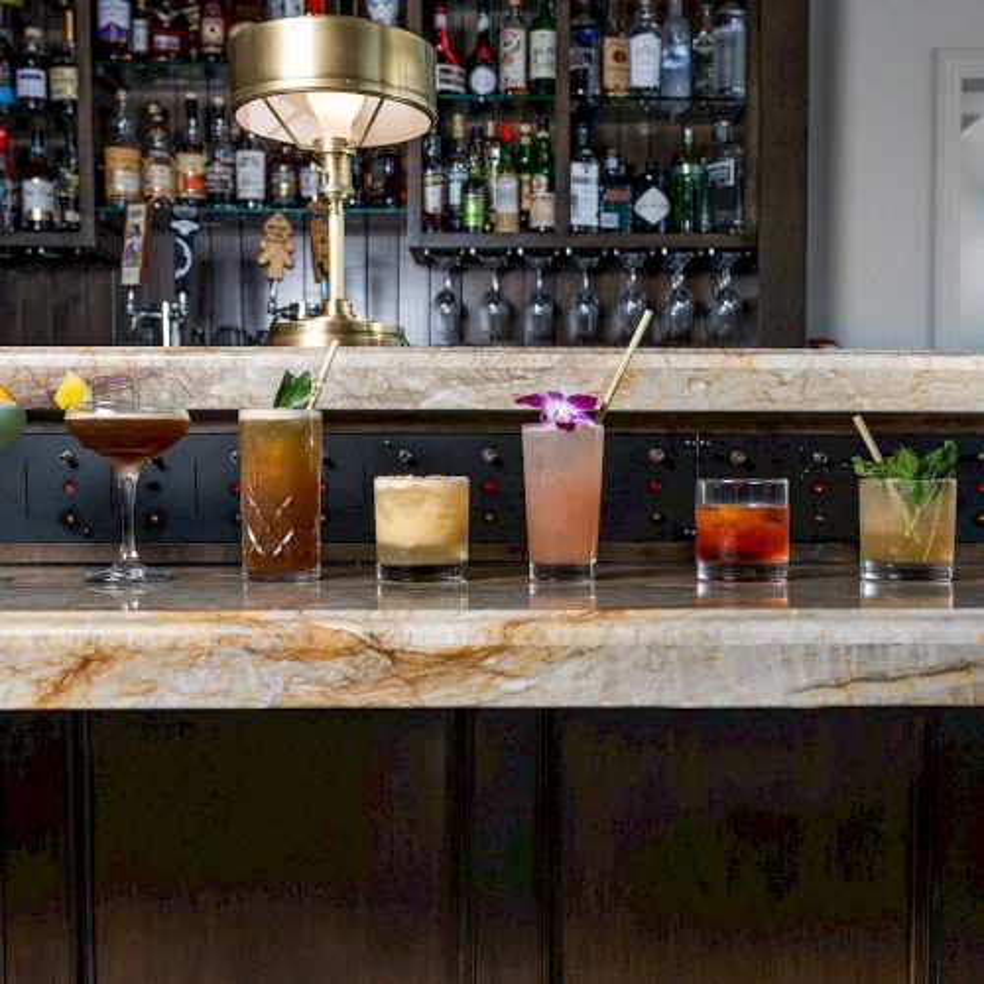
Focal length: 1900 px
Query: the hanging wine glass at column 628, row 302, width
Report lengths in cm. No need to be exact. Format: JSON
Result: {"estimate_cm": 7}
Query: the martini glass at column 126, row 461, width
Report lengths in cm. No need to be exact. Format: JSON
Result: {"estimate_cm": 10}
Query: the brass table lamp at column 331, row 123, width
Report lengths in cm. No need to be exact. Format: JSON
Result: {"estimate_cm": 24}
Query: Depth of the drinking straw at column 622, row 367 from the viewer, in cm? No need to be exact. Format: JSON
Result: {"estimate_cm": 179}
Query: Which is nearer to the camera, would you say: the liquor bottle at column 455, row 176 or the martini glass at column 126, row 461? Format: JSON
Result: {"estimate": "martini glass"}
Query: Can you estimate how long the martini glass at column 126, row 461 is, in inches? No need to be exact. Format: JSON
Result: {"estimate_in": 7}
